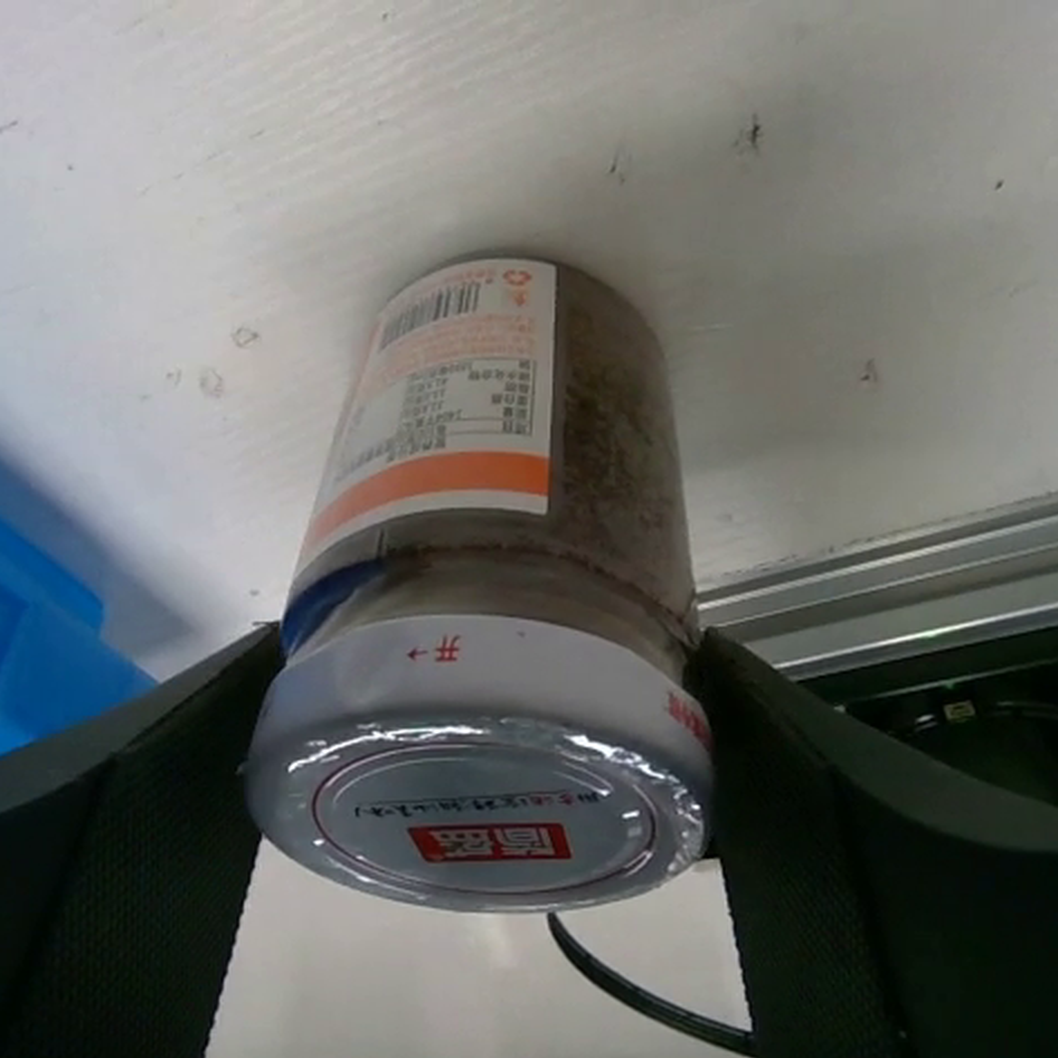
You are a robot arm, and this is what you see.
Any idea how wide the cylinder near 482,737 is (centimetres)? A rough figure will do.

6 centimetres

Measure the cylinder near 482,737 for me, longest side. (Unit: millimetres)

105 millimetres

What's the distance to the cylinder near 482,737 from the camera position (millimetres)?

96 millimetres

